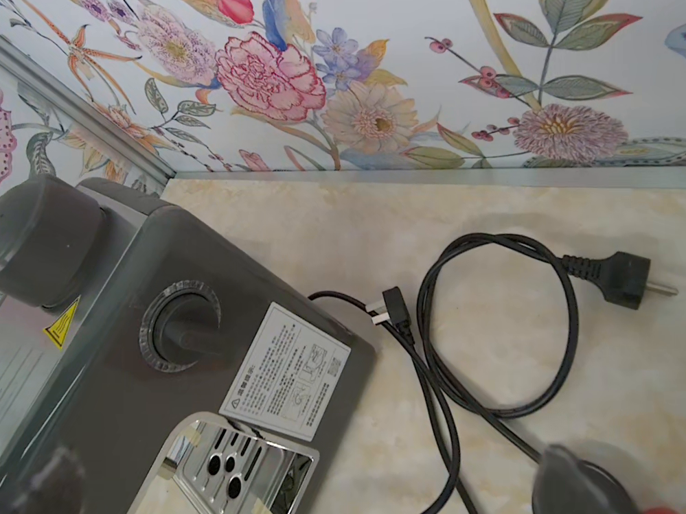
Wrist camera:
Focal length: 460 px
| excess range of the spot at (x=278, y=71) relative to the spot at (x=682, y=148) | 8.5 cm. |
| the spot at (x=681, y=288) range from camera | 36.0 cm. |
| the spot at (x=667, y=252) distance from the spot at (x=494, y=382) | 16.1 cm. |
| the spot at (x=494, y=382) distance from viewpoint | 40.1 cm. |
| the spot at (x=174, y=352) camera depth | 27.9 cm. |
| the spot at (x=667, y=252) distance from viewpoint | 37.4 cm. |
